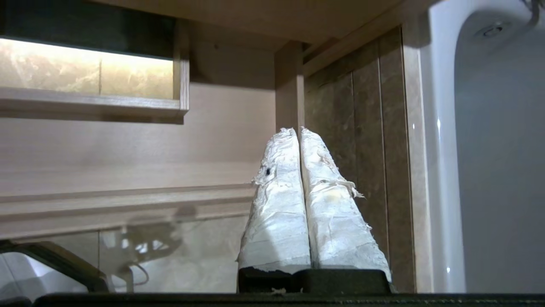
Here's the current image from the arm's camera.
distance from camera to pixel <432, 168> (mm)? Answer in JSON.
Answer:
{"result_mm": 506}
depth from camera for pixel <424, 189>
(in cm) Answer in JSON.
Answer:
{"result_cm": 51.0}
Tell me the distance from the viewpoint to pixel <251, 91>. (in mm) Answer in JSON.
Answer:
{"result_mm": 701}
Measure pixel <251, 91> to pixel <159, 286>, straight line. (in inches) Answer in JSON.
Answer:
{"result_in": 24.3}
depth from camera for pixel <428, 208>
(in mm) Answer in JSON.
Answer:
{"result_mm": 508}
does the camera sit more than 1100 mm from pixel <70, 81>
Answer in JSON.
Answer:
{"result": false}
